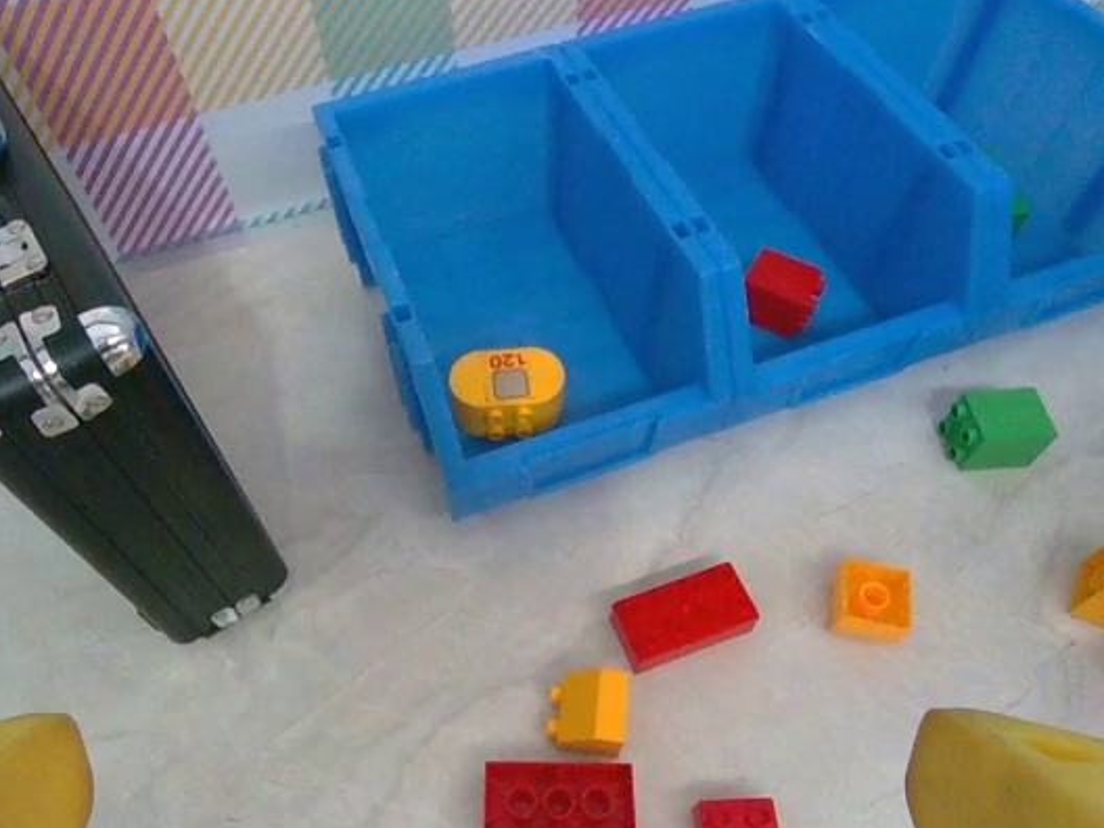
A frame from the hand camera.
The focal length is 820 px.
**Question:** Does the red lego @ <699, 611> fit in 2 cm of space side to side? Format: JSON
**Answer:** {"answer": false}

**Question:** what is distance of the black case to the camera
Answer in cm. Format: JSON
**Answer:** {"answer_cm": 24}

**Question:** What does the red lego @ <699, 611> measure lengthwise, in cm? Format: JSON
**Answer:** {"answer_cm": 7}

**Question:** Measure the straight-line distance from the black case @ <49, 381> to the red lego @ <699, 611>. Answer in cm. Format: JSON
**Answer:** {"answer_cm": 29}

